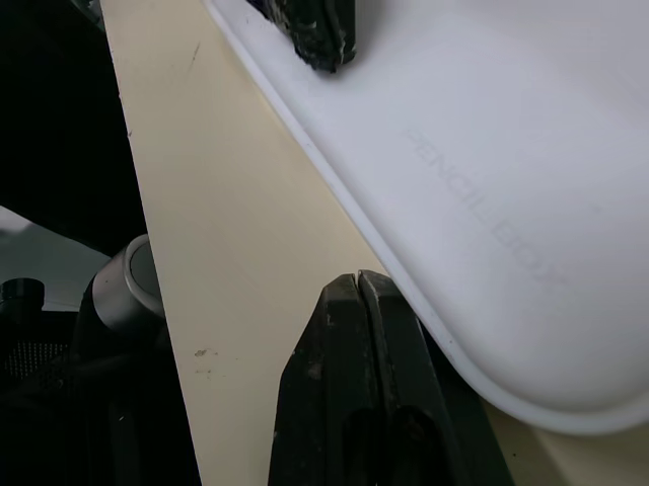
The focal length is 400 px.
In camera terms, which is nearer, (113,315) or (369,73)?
(369,73)

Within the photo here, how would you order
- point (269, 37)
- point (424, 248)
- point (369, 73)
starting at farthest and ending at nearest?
1. point (269, 37)
2. point (369, 73)
3. point (424, 248)

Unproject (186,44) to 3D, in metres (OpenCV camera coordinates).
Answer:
(-0.063, -0.096, 0.189)

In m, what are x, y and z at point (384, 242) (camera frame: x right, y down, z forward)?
(0.016, -0.001, 0.097)

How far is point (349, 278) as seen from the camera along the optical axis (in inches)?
3.46

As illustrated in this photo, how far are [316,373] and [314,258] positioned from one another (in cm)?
5.1

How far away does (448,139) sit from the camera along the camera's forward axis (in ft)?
0.34

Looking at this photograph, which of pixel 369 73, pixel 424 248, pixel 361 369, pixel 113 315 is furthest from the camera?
pixel 113 315

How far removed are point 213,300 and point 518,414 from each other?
87 millimetres

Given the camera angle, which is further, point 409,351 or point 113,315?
point 113,315

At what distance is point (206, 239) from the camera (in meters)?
0.13

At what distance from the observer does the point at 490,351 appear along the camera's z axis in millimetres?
76

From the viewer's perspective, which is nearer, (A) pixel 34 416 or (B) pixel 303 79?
(B) pixel 303 79

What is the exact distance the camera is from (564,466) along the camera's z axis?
2.78 inches

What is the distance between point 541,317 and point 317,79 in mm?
98

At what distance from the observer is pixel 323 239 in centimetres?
11.2

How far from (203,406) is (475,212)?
87 mm

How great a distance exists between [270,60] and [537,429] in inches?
5.48

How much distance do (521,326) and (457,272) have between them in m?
0.02

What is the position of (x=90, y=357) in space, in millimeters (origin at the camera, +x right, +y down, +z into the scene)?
(-144, 72, 251)

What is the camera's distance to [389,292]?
80 millimetres

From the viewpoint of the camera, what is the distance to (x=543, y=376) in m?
0.07

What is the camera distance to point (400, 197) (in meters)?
0.10
